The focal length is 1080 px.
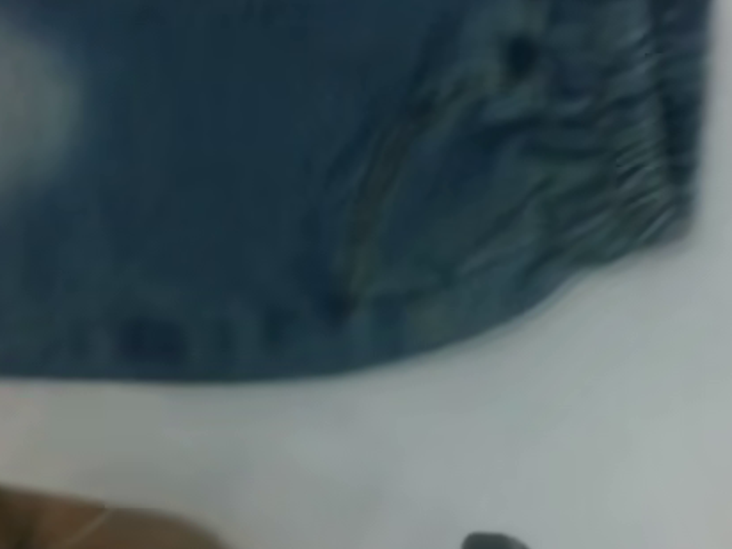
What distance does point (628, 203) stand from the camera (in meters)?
0.37

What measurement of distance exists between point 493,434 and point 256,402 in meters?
0.09

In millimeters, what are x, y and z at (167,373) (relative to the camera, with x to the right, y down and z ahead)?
(-77, 39, 422)

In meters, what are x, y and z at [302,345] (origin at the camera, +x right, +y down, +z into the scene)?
(-0.024, 0.027, 0.404)

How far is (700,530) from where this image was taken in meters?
0.36

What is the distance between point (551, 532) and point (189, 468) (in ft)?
0.47

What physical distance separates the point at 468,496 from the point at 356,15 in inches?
7.36

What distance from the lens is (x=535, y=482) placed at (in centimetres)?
38.0

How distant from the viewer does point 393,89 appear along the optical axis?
0.41 meters

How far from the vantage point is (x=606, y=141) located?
372 mm

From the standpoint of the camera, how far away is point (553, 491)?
377mm

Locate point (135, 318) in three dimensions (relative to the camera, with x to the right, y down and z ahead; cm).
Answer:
(-9.2, 1.8, 43.2)

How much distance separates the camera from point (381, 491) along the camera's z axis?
397mm

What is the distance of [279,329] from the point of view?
1.339 feet

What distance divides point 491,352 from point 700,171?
9.7 centimetres

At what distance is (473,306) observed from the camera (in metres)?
0.39

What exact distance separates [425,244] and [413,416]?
0.06 m

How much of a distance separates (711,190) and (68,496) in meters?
0.28
